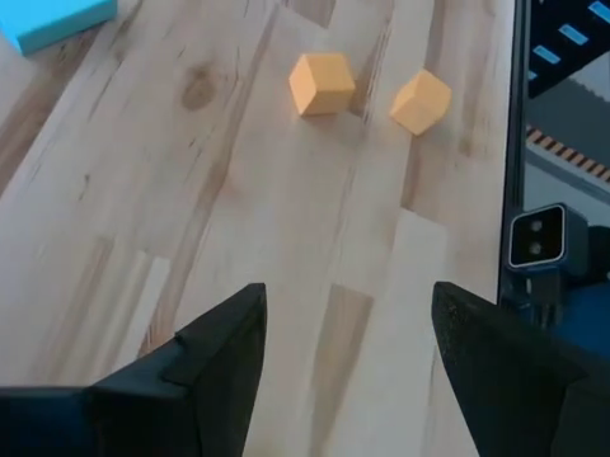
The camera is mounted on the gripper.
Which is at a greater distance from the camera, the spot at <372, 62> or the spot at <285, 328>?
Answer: spot at <372, 62>
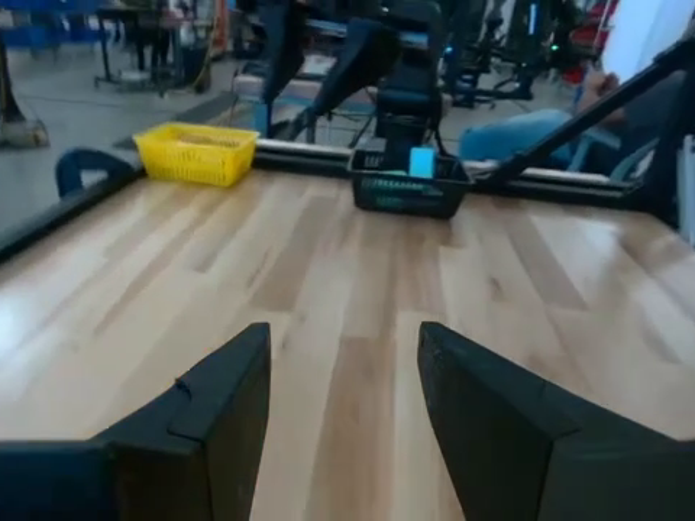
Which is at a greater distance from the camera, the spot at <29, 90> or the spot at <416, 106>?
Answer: spot at <29, 90>
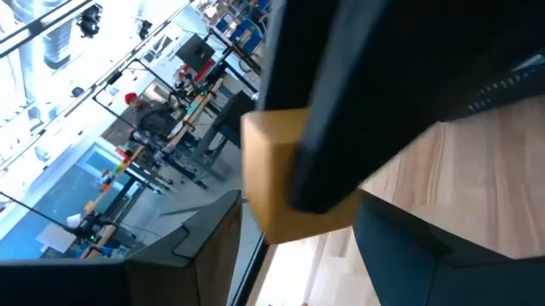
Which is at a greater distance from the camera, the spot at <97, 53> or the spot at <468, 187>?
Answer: spot at <97, 53>
